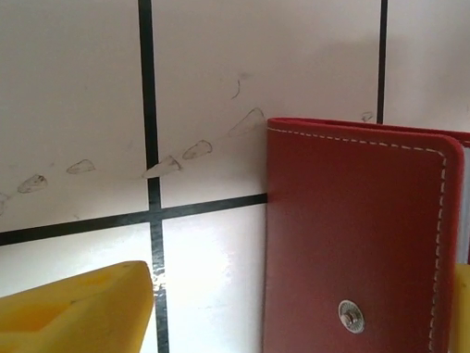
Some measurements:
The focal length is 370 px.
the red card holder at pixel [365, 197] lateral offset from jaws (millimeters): right by 18
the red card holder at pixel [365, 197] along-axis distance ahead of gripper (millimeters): 10
